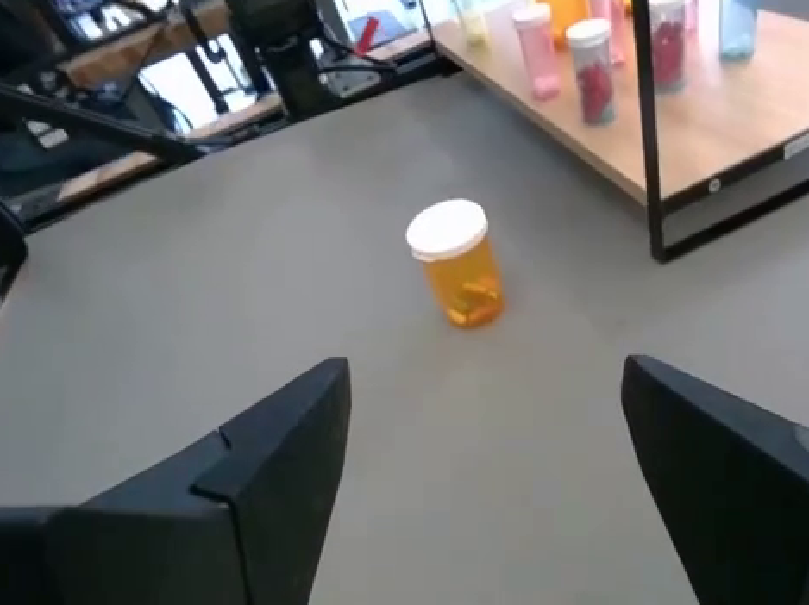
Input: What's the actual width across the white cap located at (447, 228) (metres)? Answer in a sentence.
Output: To fit around the white cap located at (447, 228), the fingers should spread 0.045 m.
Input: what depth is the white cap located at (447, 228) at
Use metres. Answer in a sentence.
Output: Relative to the camera, the white cap located at (447, 228) sits at a depth of 0.310 m.
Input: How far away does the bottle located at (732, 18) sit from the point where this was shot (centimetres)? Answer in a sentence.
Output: Relative to the camera, the bottle located at (732, 18) sits at a depth of 37.1 cm.
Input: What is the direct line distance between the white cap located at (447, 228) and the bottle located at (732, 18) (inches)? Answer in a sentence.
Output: The direct distance between the white cap located at (447, 228) and the bottle located at (732, 18) works out to 9.8 in.
